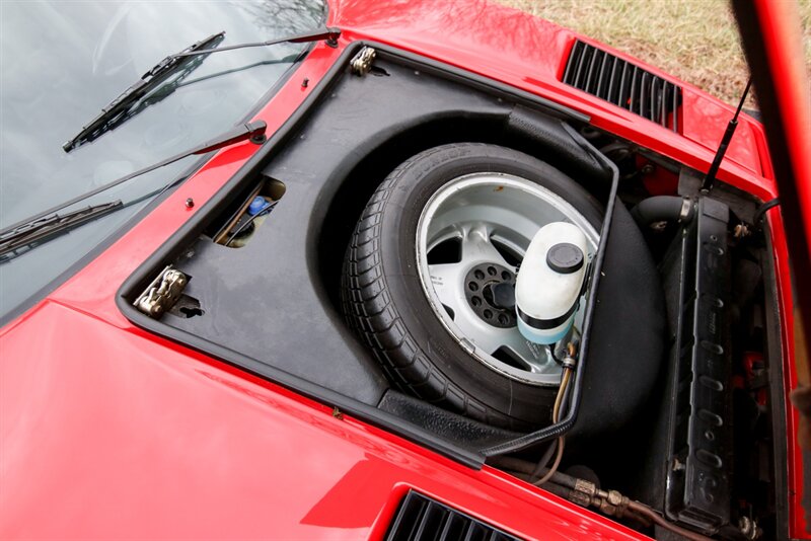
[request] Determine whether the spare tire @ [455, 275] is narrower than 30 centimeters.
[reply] Nope.
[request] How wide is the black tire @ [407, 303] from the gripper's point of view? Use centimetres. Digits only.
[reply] 53
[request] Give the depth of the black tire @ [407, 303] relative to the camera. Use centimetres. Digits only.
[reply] 166
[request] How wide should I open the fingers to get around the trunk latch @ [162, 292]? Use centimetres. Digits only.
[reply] 6
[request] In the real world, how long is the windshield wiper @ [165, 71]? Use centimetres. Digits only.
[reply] 65
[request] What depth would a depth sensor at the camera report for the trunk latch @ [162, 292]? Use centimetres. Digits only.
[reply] 154
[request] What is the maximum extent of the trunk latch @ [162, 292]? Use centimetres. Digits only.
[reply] 10
